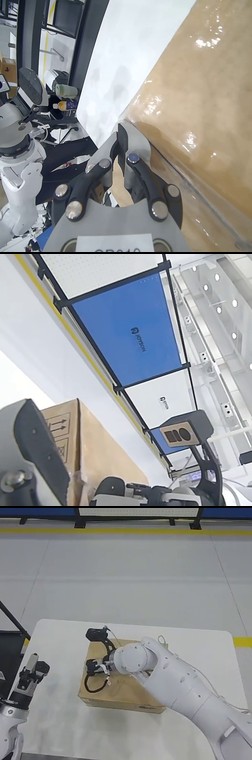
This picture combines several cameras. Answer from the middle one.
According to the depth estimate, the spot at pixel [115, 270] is 2.4 meters from the camera.
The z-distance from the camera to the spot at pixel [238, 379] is 9.9 meters.
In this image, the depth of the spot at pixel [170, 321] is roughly 2.8 meters.
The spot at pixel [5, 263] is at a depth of 1.9 meters.
